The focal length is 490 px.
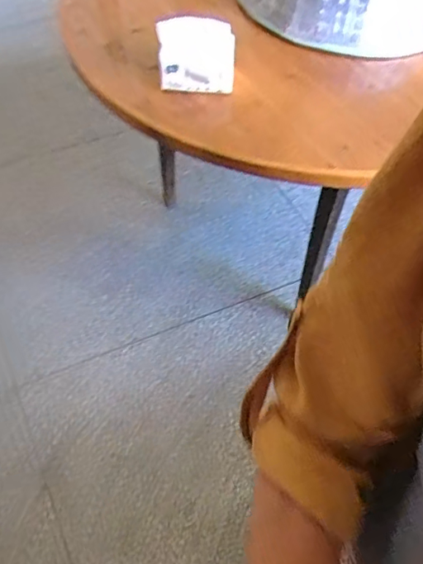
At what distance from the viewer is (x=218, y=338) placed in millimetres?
1452

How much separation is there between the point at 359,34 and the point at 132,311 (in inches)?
36.44

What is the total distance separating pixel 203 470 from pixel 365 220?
108.7cm

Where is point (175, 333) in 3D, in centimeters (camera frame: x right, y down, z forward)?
(-10.9, 16.1, 147.1)

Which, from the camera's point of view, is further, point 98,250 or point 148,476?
point 98,250

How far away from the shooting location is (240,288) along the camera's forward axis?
5.225 ft

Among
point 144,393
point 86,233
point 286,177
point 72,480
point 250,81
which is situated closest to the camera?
point 286,177

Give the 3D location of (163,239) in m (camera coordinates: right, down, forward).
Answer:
(-0.166, -0.133, 1.745)

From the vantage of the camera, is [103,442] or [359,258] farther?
[103,442]

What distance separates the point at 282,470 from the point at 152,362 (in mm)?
1141

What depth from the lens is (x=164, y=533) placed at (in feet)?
3.542

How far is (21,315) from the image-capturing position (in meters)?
1.515

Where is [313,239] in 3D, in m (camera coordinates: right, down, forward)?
(0.262, -0.102, 1.284)

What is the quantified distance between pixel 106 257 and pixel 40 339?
0.387 meters

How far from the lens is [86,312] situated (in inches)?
60.65

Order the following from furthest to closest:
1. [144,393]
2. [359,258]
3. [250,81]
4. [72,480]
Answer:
[144,393]
[72,480]
[250,81]
[359,258]

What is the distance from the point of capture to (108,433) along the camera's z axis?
124.7 centimetres

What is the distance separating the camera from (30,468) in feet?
3.878

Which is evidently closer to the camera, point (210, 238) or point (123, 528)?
point (123, 528)

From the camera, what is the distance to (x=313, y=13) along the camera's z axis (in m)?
1.161

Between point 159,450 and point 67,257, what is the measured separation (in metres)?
0.758

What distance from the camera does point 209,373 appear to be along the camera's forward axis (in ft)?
4.497

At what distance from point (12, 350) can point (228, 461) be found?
0.729 meters
